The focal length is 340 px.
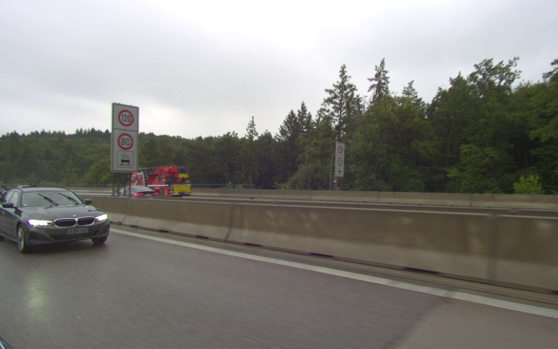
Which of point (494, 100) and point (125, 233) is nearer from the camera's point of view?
point (125, 233)

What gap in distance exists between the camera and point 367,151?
50670 mm

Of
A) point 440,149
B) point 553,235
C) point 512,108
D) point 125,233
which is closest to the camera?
point 553,235

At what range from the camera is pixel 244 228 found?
865 centimetres

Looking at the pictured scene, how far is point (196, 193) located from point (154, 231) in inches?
802

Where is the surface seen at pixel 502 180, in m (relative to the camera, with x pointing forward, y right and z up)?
(48.39, 31.60, -0.86)

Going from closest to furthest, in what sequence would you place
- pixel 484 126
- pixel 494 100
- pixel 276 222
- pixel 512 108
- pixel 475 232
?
pixel 475 232, pixel 276 222, pixel 494 100, pixel 512 108, pixel 484 126

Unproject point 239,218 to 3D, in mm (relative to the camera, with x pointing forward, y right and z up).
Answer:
(8831, -1037, -1110)

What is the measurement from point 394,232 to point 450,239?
0.91 meters

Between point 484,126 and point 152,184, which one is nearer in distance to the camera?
point 152,184

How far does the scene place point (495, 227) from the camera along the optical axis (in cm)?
520

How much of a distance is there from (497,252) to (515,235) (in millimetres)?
345

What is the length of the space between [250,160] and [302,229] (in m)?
62.9

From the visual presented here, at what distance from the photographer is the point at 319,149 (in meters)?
63.4

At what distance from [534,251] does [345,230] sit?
3.03m

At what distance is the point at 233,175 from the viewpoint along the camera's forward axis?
77099 millimetres

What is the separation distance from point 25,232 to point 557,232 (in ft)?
38.6

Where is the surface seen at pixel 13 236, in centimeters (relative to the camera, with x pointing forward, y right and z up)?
(923, -726, -165)

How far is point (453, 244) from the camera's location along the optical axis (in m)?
5.53

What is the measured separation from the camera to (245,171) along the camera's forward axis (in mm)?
72889

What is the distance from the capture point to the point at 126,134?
15.1m

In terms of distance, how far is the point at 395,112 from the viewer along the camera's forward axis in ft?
191
